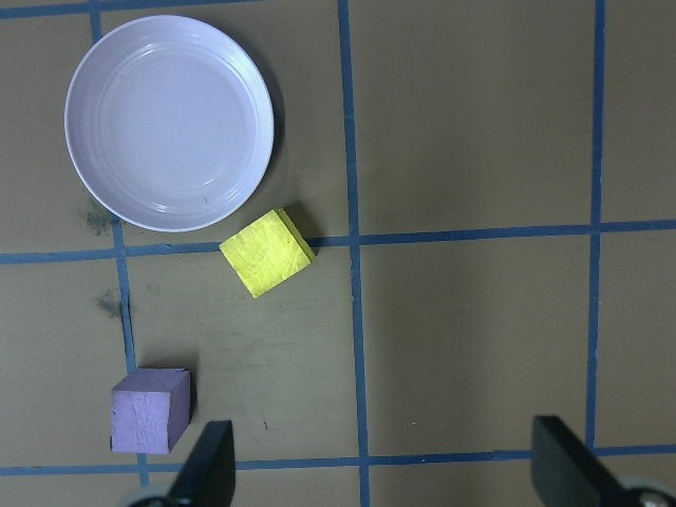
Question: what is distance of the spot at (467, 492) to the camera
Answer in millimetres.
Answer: around 526 mm

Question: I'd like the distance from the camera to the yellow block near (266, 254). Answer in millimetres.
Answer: around 439 mm

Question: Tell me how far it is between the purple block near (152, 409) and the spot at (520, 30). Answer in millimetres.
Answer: around 500 mm

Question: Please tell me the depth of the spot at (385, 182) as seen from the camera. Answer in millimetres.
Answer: around 486 mm

